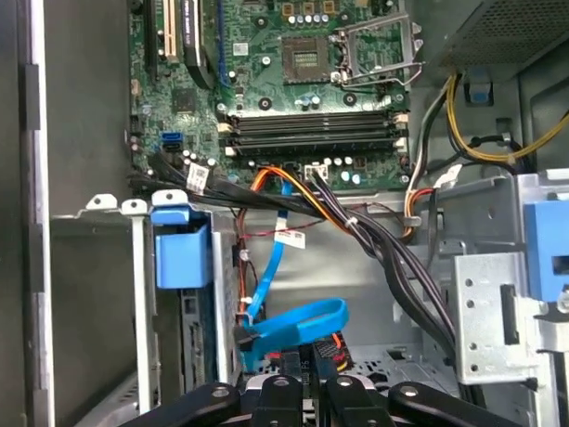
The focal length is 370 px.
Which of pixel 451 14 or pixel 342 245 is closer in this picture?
pixel 451 14

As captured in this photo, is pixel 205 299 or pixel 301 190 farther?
pixel 301 190

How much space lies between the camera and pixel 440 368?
0.939ft

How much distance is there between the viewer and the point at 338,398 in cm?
10.3

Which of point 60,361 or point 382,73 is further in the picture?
point 382,73

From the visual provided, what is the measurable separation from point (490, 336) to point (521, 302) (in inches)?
0.87

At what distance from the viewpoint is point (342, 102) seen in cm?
32.6

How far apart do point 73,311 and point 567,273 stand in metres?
0.266

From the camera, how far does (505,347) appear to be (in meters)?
0.172

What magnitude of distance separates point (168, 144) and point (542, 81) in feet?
1.053

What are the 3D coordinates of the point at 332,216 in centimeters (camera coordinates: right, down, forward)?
(3.5, 0.2, 26.6)

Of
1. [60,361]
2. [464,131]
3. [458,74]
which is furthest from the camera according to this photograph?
[464,131]

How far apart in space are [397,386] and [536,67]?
0.320m

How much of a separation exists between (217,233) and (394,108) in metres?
0.214

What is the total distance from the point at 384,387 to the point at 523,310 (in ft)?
0.422

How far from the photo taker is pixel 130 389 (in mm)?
240

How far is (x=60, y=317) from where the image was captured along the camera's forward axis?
20.6 cm

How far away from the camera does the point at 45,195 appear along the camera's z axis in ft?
0.564

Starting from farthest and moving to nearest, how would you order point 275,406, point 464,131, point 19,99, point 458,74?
point 464,131 → point 458,74 → point 19,99 → point 275,406

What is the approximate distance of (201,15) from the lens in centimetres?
26.0

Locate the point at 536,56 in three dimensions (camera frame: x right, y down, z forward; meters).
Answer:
(0.198, -0.123, 0.287)

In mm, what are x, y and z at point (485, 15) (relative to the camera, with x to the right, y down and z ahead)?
(125, -123, 227)

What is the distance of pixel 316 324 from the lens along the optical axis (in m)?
0.196
